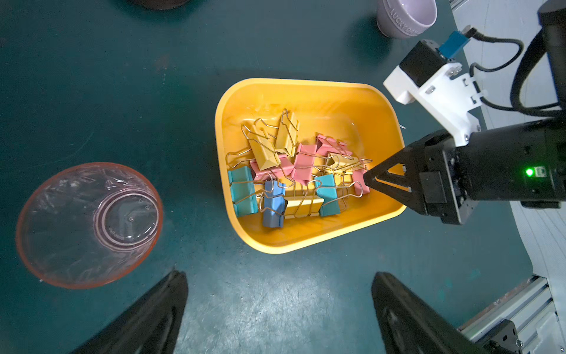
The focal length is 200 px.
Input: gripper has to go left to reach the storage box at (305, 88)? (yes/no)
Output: no
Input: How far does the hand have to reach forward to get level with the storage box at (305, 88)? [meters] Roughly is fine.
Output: approximately 0.18 m
